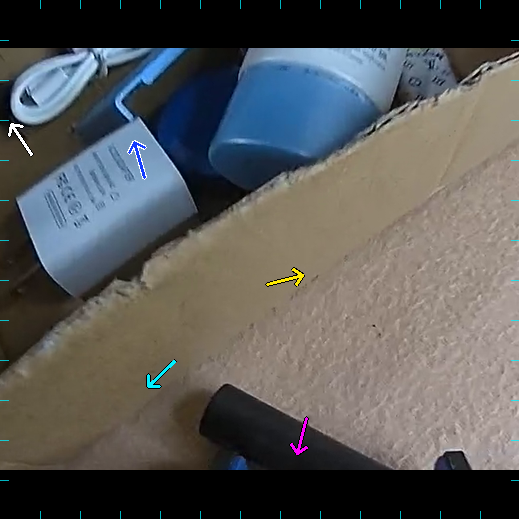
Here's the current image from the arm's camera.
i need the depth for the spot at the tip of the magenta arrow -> 0.117 metres
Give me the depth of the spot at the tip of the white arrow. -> 0.194 metres
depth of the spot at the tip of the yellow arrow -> 0.137 metres
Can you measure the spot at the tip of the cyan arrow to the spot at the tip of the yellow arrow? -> 0.052 metres
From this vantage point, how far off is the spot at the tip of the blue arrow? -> 0.145 metres
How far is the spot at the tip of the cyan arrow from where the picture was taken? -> 0.127 metres
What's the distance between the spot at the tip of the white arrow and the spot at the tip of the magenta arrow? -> 0.179 metres
